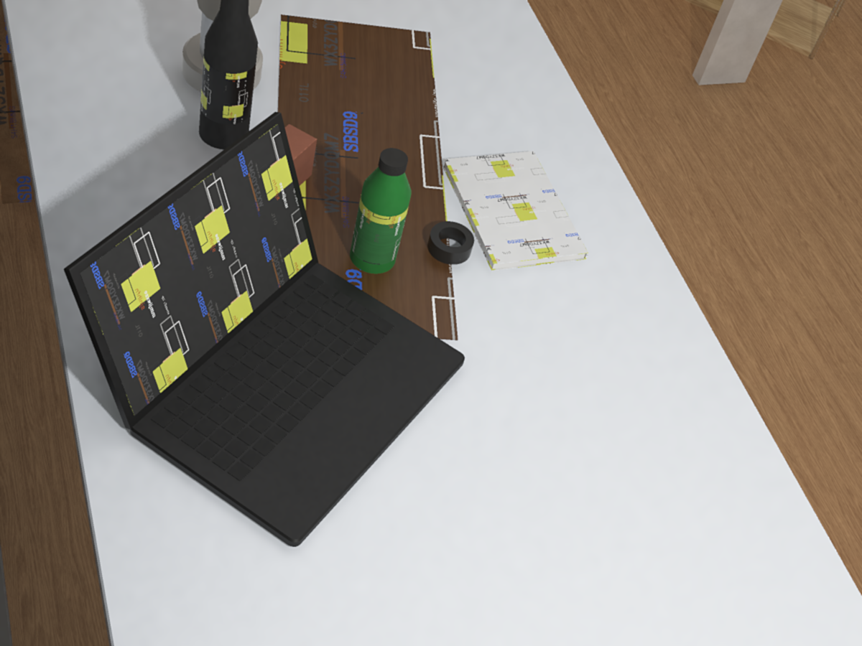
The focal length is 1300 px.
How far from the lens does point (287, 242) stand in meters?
1.390

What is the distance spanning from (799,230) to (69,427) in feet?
5.022

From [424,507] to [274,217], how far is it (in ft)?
1.130

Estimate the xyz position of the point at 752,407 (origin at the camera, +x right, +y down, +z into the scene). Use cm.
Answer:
(35.7, 9.4, 143.8)

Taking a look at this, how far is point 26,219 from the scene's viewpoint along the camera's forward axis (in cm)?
232.4

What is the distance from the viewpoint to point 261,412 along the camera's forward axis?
129.4 cm

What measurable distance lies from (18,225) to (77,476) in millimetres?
554

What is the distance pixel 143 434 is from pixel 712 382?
2.057 ft

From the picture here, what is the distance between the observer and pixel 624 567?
1269mm

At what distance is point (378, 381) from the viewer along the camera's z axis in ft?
4.419

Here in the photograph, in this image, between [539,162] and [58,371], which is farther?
[58,371]

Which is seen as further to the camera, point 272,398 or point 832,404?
point 832,404

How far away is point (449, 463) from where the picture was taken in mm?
1312

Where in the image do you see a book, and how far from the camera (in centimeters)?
(513, 210), 156.1 centimeters

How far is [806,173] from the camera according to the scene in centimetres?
282.9

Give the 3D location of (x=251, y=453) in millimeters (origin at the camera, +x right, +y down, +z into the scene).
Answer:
(-174, 127, 1258)

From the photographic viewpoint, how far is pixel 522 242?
1.527m

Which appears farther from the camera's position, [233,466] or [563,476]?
[563,476]
